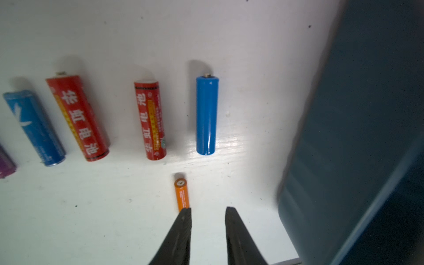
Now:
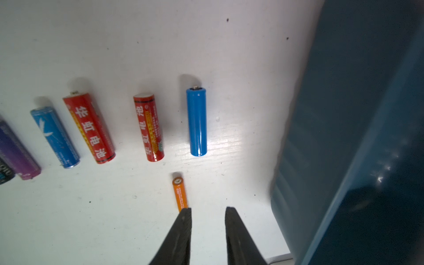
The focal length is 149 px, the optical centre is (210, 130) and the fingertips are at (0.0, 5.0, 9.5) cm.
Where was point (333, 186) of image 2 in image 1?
[374, 188]
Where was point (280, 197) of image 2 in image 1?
[291, 201]
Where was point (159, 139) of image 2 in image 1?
[161, 134]
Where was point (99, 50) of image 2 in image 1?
[94, 24]
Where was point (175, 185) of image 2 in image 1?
[177, 187]
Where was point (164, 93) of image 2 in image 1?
[169, 81]
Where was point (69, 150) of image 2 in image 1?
[52, 144]
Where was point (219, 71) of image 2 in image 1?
[234, 59]
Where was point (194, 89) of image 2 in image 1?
[206, 76]
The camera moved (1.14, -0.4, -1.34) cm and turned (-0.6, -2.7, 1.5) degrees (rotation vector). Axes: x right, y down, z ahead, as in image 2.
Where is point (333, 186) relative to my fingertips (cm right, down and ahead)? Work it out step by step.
In image 1: (374, 188)
Lens distortion: small
Without the rotation = (374, 188) rotated by (0.6, 2.7, -1.5) degrees = (391, 185)
Shift in x = 391 - 333 = 58 px
Pixels from centre = 391 - 210 = 181 px
Depth = (focal length * move right - pixels from centre * move ahead) / shift = (149 * 1.14 - 181 * (-1.34)) / 58 = (169.86 - (-242.54)) / 58 = 412.4 / 58 = 7.1 cm
Right of the camera ≈ 5.9 cm
Down from the camera ≈ 2.5 cm
Offset = (right, down, depth) - fingertips = (5.9, 2.5, 7.1) - (0.0, 5.0, 9.5) = (5.9, -2.5, -2.4) cm
Would closing now pinch that exact spot? no
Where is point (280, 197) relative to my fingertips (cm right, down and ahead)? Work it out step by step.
In image 1: (291, 201)
Lens distortion: small
Without the rotation = (291, 201) rotated by (0.6, 2.7, -1.5) degrees = (302, 199)
Shift in x = 302 - 280 = 22 px
Pixels from centre = 302 - 210 = 92 px
Depth = (focal length * move right - pixels from centre * move ahead) / shift = (149 * 1.14 - 92 * (-1.34)) / 22 = (169.86 - (-123.28)) / 22 = 293.14 / 22 = 13.3 cm
Right of the camera ≈ 6.3 cm
Down from the camera ≈ 5.6 cm
Offset = (right, down, depth) - fingertips = (6.3, 5.6, 13.3) - (0.0, 5.0, 9.5) = (6.3, 0.6, 3.8) cm
Would closing now pinch that exact spot? no
